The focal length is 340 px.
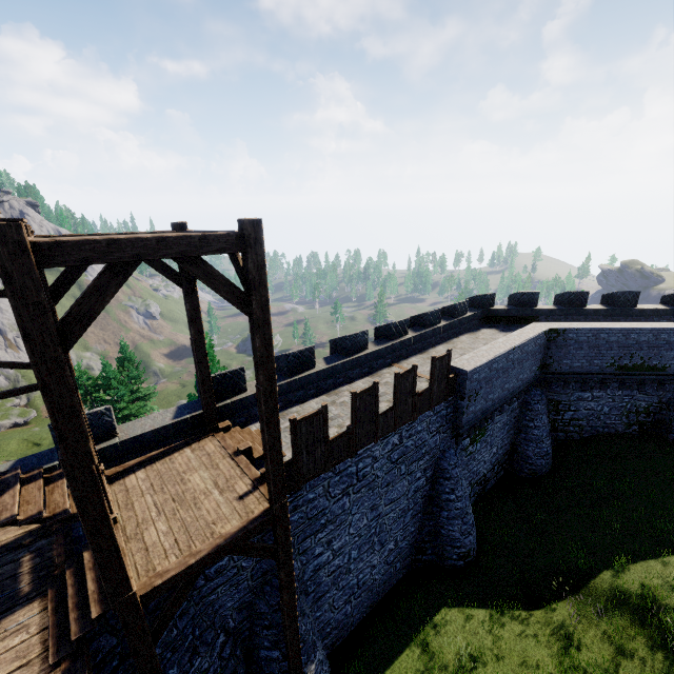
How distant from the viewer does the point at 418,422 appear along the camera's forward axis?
1259 cm

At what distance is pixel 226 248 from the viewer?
530 centimetres

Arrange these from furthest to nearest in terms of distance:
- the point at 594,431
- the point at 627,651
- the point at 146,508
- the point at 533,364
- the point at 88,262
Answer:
1. the point at 594,431
2. the point at 533,364
3. the point at 627,651
4. the point at 146,508
5. the point at 88,262

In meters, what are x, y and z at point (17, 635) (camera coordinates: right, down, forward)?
(-5.53, 5.16, 5.83)

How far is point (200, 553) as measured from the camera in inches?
253

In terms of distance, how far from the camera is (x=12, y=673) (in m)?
5.33

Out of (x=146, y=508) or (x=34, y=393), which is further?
(x=34, y=393)

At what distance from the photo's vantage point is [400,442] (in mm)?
12117

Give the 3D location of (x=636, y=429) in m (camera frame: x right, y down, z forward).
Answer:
(17.74, 5.46, 19.95)

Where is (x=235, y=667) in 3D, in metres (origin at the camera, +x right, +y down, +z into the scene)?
(-2.66, 8.63, 8.80)

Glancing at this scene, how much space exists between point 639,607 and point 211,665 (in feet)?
46.8

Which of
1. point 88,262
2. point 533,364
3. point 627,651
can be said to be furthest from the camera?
point 533,364

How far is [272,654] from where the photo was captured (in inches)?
362

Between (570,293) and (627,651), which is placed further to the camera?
(570,293)

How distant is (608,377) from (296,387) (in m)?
17.5

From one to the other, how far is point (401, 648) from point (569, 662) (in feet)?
17.5

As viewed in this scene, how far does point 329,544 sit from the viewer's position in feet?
35.4

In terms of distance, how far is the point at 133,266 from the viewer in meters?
4.59

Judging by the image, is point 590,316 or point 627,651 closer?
point 627,651

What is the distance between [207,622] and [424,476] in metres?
8.95

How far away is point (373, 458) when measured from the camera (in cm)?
1126

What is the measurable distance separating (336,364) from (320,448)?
5.01 meters

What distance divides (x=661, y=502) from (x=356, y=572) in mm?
14834
